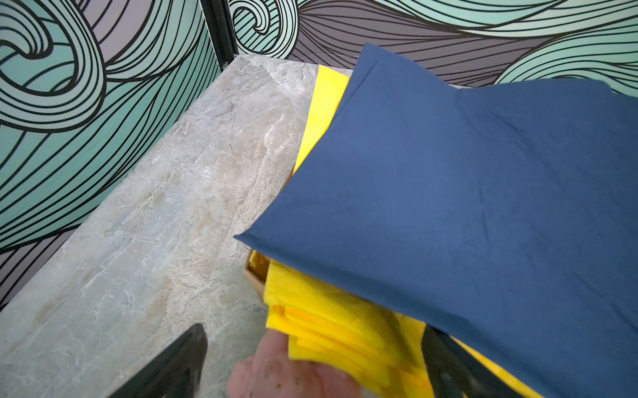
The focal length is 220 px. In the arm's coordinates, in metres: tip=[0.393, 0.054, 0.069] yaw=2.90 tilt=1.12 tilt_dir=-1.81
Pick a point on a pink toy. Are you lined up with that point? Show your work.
Pink toy: pixel (266, 376)
Where the gripper would land, going straight down: (312, 334)
Error right in the image ≈ -0.022 m
Error up in the image ≈ -0.013 m
Image right, in the arm's axes = (cos(yaw), sin(yaw)) = (cos(2.90), sin(2.90)) = (-0.971, 0.239)
Image up, in the arm's axes = (-sin(yaw), cos(yaw)) = (-0.239, -0.971)
Move = error right × image right + error up × image up = -0.022 × (-0.971, 0.239) + (-0.013) × (-0.239, -0.971) = (0.024, 0.007) m
Target = tip + move = (0.393, 0.054) + (0.024, 0.007) = (0.417, 0.061) m
Length of the move = √(0.024² + 0.007²) = 0.025 m
Lined up (within 0.02 m)? 0.025 ≥ 0.02, so no
